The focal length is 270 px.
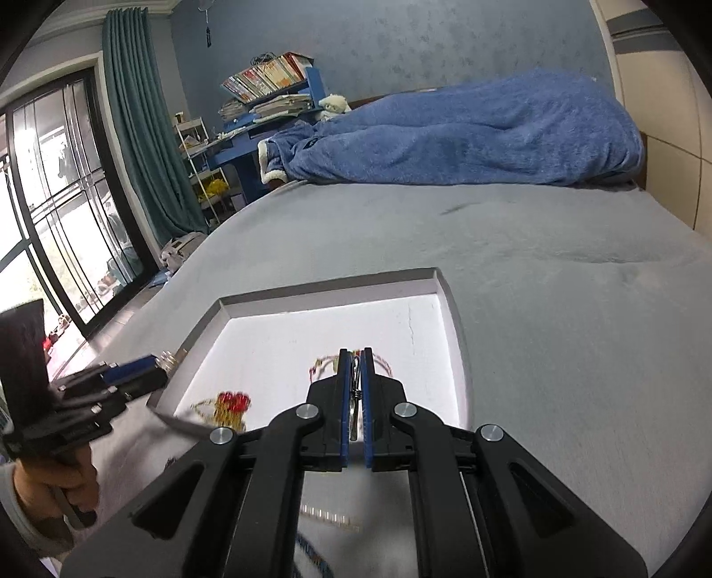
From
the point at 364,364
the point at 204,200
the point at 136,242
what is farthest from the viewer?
the point at 204,200

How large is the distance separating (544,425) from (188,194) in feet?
7.668

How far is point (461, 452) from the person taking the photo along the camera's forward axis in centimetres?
6.3

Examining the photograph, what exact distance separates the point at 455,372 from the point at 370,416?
15.1 centimetres

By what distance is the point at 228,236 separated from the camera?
25.97 inches

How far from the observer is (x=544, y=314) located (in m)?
0.241

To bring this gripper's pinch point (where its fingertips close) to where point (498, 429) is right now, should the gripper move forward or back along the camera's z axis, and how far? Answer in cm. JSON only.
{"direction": "back", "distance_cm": 6.4}

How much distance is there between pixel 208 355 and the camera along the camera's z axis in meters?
0.309

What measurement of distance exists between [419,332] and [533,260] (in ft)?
0.701

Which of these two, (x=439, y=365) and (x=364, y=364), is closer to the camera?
(x=364, y=364)

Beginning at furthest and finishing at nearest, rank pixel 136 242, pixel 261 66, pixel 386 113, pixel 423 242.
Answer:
pixel 136 242 → pixel 261 66 → pixel 386 113 → pixel 423 242

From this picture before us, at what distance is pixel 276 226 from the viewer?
68.6cm

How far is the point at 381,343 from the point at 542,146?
77.4cm

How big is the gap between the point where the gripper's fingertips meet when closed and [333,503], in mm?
113

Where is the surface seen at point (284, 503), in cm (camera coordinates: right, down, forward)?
(-1.5, 4.8, 4.6)

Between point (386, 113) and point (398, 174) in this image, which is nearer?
point (398, 174)

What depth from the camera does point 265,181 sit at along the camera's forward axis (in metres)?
0.983

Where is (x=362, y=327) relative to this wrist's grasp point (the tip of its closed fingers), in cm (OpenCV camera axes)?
(0.9, 0.2, 16.2)

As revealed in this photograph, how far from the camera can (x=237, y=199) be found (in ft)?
6.263

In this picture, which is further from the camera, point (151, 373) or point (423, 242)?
point (423, 242)

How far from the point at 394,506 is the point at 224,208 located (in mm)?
2386

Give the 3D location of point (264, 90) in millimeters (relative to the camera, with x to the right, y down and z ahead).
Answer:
(-562, -1279, 1322)

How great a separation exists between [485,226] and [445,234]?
0.079 meters

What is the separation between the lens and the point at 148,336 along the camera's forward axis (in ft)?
1.239

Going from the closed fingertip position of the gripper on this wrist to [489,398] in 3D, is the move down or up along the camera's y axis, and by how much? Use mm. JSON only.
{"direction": "down", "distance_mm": 49}

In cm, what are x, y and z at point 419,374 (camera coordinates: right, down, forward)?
(5.7, 7.1, 22.3)

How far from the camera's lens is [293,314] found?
339 millimetres
